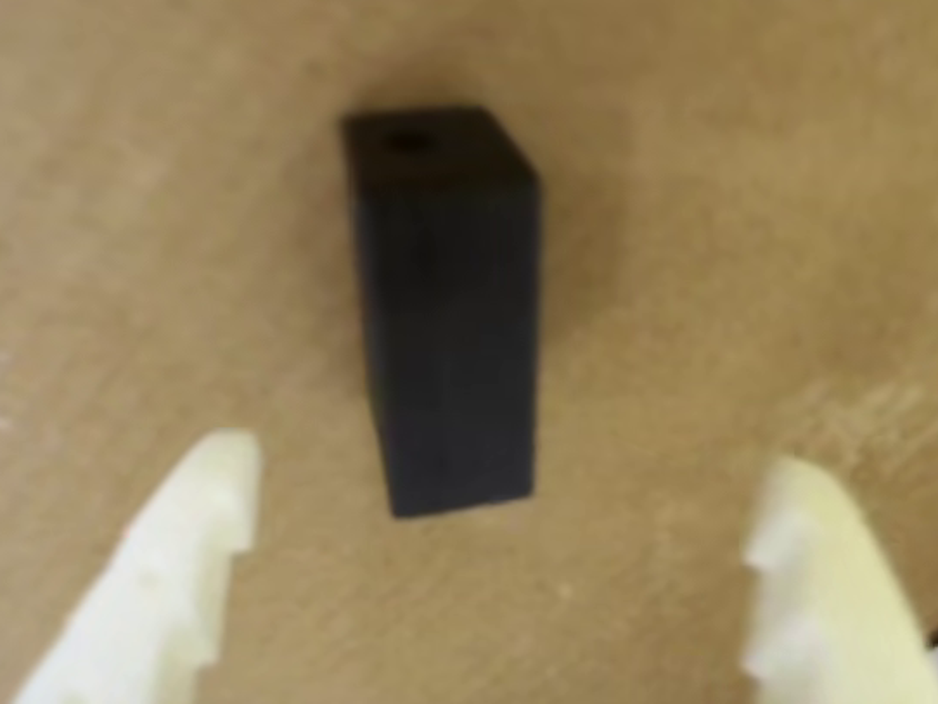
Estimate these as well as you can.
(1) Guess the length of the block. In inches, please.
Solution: roughly 1.7 in
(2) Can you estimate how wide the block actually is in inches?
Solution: roughly 0.7 in
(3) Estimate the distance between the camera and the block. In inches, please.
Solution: roughly 5.7 in
